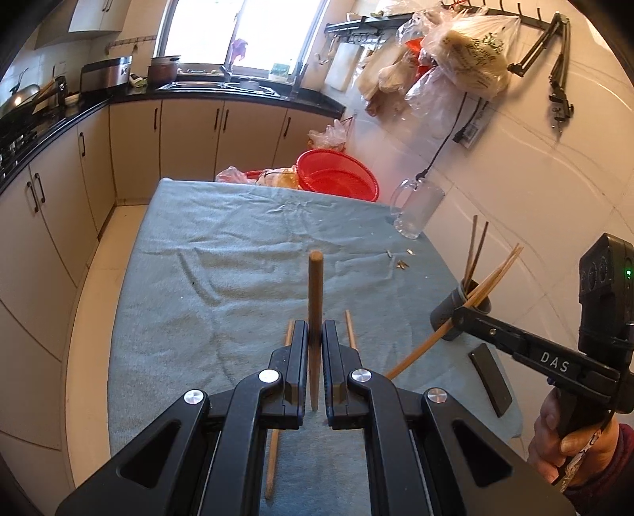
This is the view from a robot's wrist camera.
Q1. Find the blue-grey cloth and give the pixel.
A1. x=237, y=258

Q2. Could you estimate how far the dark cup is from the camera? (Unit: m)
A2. 0.389

